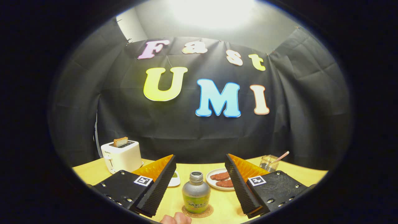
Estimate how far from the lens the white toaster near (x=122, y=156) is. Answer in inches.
10
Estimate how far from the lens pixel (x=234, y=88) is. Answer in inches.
28
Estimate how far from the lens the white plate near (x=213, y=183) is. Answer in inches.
12
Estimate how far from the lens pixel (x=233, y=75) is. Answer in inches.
29
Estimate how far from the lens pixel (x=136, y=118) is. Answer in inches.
22
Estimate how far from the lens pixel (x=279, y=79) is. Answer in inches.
32
